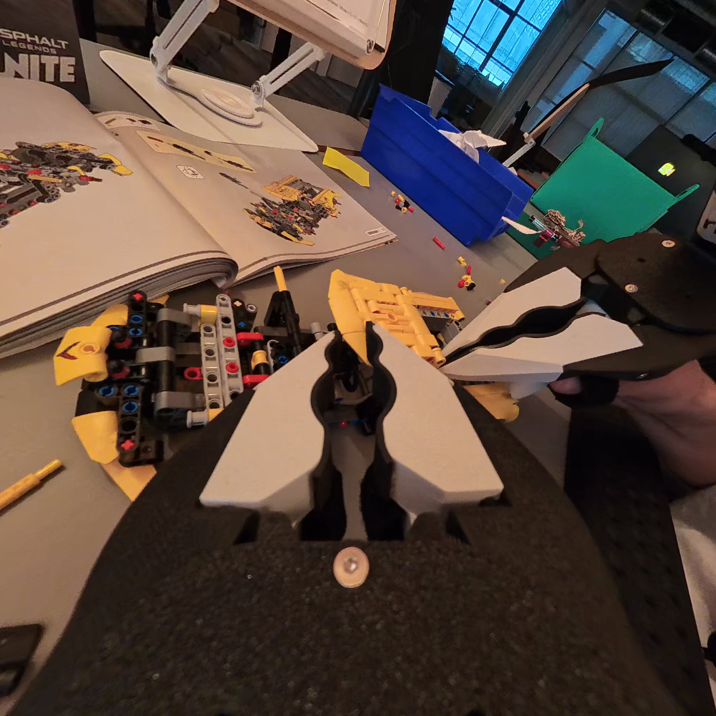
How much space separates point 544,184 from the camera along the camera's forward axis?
121.4cm

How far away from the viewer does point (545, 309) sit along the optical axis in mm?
173

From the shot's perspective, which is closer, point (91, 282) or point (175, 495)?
point (175, 495)

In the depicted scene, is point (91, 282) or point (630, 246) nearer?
point (91, 282)

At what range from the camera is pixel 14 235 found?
152 mm

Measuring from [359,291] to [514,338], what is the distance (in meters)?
0.090

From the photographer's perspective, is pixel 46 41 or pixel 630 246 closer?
pixel 630 246

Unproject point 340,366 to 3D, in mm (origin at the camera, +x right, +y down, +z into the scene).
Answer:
(-10, 5, 167)

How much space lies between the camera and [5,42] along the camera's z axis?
0.205 m

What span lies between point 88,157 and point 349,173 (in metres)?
0.348

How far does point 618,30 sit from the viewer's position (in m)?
4.919

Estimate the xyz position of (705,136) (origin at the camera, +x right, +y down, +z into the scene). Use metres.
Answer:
(5.368, -3.422, 4.637)

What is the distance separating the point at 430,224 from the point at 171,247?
1.410 ft

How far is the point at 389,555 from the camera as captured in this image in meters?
0.051

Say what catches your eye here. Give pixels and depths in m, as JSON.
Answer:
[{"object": "open instruction book", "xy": [155, 217], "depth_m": 0.188}, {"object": "blue bin", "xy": [434, 182], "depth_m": 0.497}, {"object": "white stand", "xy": [217, 104], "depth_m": 0.372}, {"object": "green bin", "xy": [600, 194], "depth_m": 1.107}, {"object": "yellow axle", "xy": [27, 484], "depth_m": 0.110}]

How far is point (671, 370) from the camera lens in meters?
0.146

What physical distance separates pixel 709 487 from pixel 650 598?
0.490ft

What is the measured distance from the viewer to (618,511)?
0.774 ft
